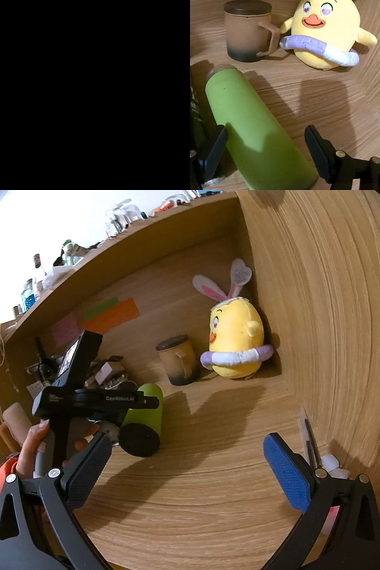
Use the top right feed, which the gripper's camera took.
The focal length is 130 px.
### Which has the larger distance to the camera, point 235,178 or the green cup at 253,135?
Point 235,178.

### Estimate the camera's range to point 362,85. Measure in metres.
Around 0.287 metres.

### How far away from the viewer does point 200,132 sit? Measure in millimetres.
Around 113 millimetres.

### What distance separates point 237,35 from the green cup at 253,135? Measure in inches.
Around 7.2 inches.

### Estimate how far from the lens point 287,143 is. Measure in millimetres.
Around 115 millimetres.

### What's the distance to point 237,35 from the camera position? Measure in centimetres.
Around 21.0 centimetres.

